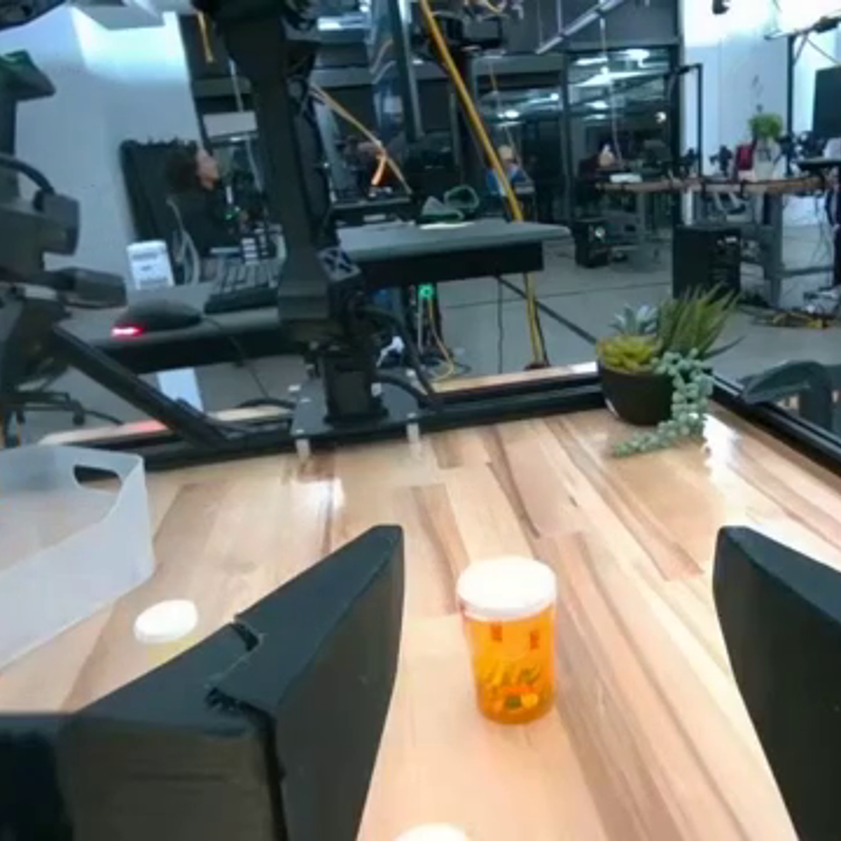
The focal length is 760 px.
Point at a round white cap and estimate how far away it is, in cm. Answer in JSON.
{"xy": [505, 587], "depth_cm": 35.2}
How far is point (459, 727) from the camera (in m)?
0.355
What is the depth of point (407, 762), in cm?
33.5
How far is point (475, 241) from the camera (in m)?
1.269
